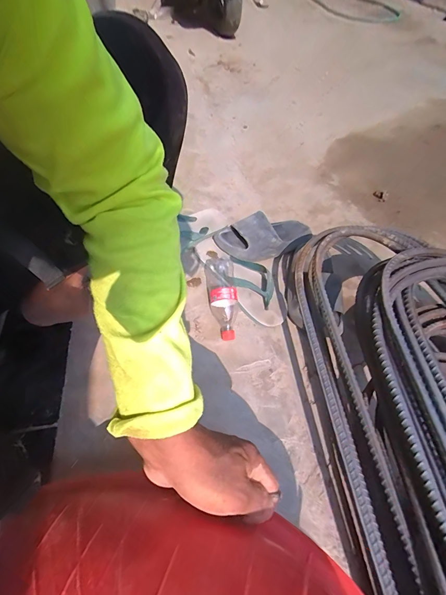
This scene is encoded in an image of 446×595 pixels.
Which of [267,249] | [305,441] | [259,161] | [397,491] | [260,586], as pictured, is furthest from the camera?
[259,161]

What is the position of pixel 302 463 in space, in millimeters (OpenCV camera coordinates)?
(125, 261, 475)

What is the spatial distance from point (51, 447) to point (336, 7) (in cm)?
233.4

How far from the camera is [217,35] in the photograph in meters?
1.50

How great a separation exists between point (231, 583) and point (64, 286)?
416mm

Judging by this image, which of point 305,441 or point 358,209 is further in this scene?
point 358,209

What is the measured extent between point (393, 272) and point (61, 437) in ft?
1.82

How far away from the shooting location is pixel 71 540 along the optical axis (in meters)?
0.25

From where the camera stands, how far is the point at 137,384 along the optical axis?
23.5 cm

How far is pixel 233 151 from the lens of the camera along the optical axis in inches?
41.03

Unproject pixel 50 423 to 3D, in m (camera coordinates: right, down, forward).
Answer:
(-0.253, 0.184, 0.443)

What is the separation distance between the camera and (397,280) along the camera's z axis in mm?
467

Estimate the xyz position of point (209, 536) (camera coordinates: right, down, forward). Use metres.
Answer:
(-0.010, 0.180, 0.227)

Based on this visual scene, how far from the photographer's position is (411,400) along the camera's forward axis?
37.5 cm

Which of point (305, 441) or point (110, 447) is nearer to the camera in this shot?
point (110, 447)

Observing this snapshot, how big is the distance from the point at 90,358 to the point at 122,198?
35.3 centimetres

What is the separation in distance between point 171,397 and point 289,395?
35.8cm

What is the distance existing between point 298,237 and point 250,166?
0.36 meters

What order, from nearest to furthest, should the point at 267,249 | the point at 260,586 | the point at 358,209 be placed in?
the point at 260,586 < the point at 267,249 < the point at 358,209

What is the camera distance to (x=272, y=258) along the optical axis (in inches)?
28.48

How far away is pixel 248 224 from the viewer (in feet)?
2.31

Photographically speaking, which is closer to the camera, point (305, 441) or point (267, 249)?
point (305, 441)

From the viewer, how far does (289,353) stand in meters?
0.60
